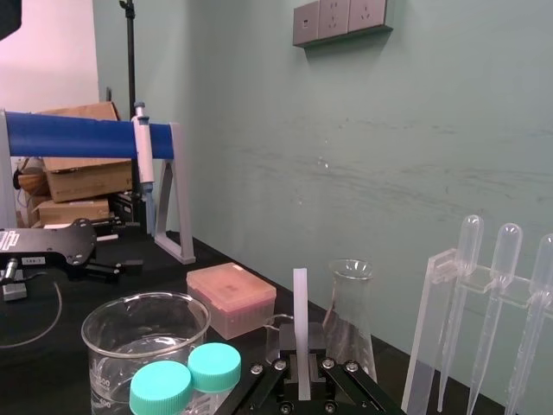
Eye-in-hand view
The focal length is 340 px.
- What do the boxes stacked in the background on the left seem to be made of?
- Cardboard
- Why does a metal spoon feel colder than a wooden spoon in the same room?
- Metal conducts heat away from your hand faster than wood does.
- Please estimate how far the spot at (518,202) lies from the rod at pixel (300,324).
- Approximately 555mm
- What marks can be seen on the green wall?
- Dark scuffs and smudges
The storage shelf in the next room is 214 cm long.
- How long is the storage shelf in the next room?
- 214 cm
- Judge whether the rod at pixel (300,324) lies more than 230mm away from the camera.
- No
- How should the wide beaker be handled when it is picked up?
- Gently, since it could break
